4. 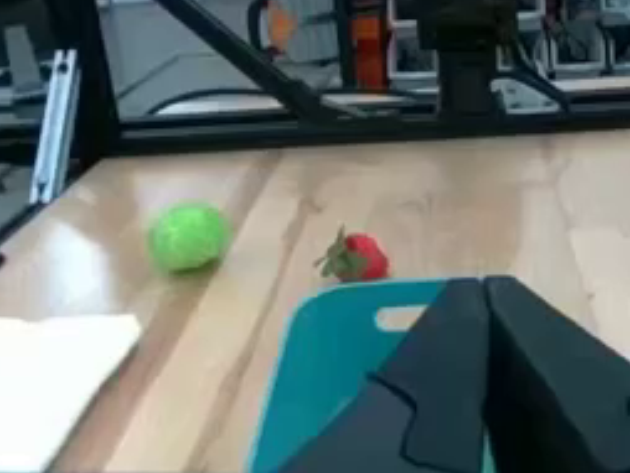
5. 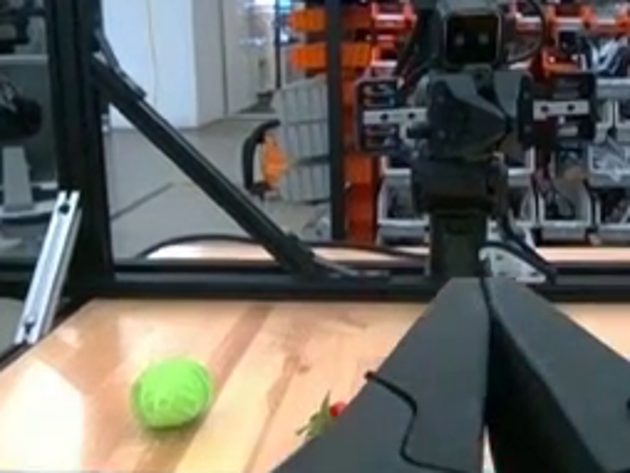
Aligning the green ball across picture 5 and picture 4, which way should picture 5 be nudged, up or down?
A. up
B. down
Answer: A. up
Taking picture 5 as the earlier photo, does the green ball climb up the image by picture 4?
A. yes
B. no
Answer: A. yes
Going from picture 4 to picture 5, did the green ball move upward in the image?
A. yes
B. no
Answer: B. no
